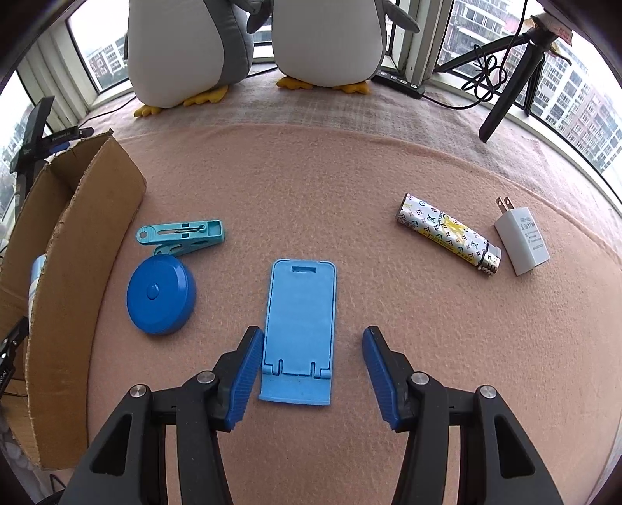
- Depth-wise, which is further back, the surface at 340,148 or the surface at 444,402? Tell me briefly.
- The surface at 340,148 is further.
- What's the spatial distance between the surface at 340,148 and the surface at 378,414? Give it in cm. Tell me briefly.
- About 18.8 cm apart.
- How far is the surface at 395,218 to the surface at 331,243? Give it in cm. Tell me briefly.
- Roughly 4.7 cm.
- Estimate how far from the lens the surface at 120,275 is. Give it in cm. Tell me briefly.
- Roughly 13.7 cm from the viewpoint.
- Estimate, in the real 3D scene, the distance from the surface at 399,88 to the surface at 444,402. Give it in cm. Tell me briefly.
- About 31.9 cm, straight-line.
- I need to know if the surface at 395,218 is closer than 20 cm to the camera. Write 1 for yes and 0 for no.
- 1
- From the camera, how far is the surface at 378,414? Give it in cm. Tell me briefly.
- Its depth is about 10.9 cm.
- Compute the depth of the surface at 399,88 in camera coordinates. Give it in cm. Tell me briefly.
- 22.0 cm or so.
